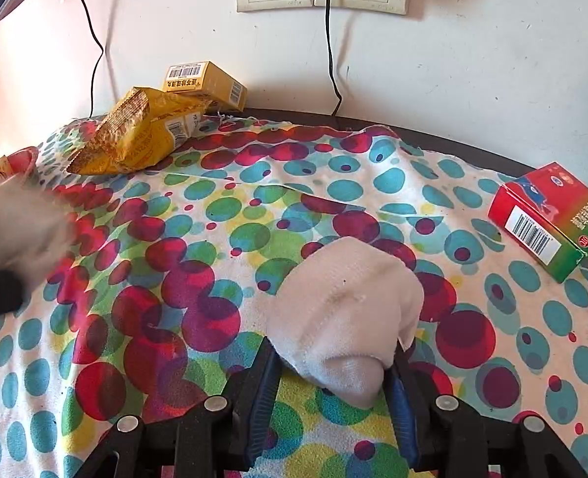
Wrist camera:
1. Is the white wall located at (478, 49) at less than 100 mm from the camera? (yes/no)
No
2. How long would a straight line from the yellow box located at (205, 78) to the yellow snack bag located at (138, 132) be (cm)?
7.6
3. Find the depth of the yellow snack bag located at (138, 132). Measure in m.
0.206
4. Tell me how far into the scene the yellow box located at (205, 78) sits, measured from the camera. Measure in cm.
23.5
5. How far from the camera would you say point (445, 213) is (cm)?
16.5
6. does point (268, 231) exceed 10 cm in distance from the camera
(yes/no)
Yes
